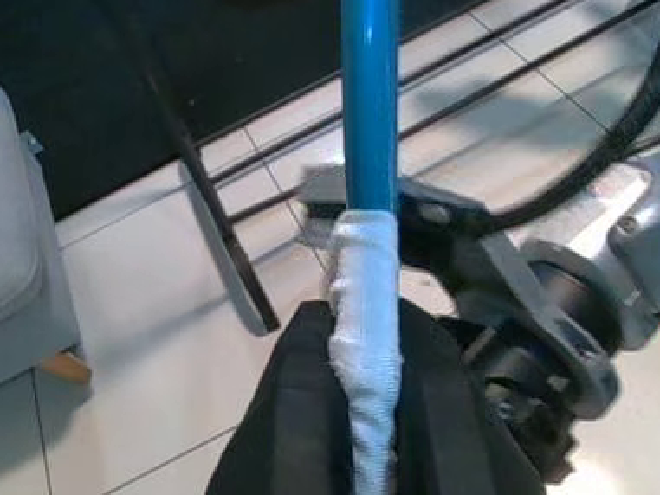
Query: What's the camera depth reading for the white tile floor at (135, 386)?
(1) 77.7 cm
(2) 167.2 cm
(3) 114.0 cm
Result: 3
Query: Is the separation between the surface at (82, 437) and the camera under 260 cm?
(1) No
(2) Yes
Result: 2
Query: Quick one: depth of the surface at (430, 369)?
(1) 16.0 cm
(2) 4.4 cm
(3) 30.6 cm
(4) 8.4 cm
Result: 4
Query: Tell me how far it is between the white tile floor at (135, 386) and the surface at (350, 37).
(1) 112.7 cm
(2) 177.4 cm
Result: 1
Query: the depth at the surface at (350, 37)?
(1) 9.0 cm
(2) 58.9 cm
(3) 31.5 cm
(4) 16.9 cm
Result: 1
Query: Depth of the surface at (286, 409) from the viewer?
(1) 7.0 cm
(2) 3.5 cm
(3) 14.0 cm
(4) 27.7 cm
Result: 1
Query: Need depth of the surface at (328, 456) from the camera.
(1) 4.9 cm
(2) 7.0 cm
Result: 2
